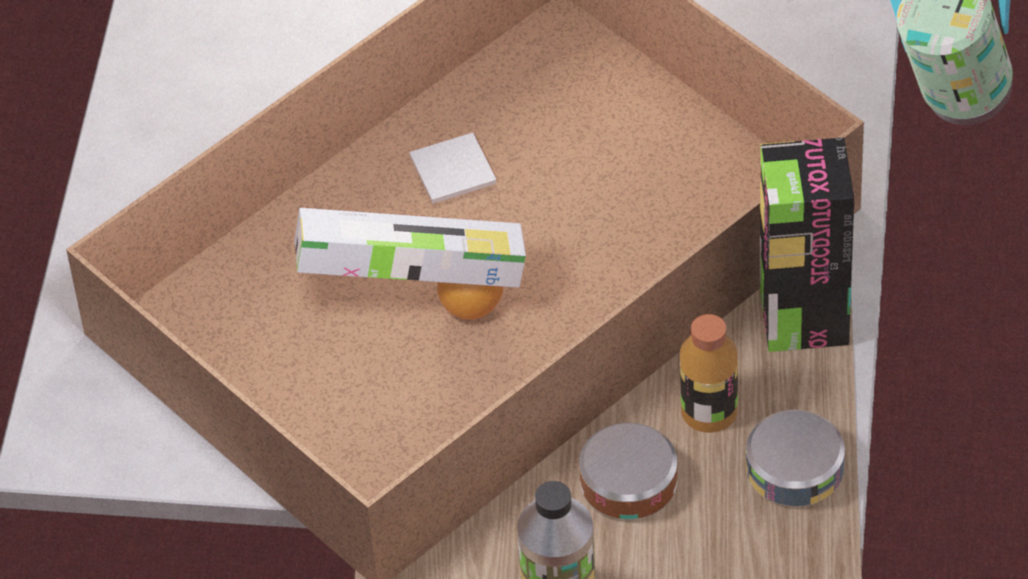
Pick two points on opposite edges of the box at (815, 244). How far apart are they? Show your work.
True span ≈ 8.1 cm
Edge pixels: (760, 244), (852, 244)
Span in pixels = 852 - 760 = 92 px
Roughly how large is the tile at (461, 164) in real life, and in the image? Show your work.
True span ≈ 6.4 cm
Edge pixels: (420, 178), (485, 157)
Span in pixels = √((485 - 420)² + (178 - 157)²) = 68 px
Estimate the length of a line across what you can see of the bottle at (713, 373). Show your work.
True span ≈ 5.0 cm
Edge pixels: (680, 373), (737, 373)
Span in pixels = 737 - 680 = 57 px
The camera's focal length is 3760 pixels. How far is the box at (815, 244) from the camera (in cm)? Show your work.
Distance from the camera = focal length · true span / span in pixels = 3760 · 8.1 / 92 = 331.0 cm
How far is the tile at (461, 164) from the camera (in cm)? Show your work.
Distance from the camera = focal length · true span / span in pixels = 3760 · 6.4 / 68 = 353.9 cm
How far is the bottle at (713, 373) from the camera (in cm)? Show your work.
Distance from the camera = focal length · true span / span in pixels = 3760 · 5.0 / 57 = 329.8 cm
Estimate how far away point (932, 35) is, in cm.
335.1
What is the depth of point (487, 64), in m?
3.601
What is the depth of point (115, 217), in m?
3.345
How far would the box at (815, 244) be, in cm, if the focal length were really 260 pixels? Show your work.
Distance from the camera = focal length · true span / span in pixels = 260 · 8.1 / 92 = 22.9 cm
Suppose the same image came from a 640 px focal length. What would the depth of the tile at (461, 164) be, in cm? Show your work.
Distance from the camera = focal length · true span / span in pixels = 640 · 6.4 / 68 = 60.2 cm
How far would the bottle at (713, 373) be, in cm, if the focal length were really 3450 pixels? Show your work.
Distance from the camera = focal length · true span / span in pixels = 3450 · 5.0 / 57 = 302.6 cm
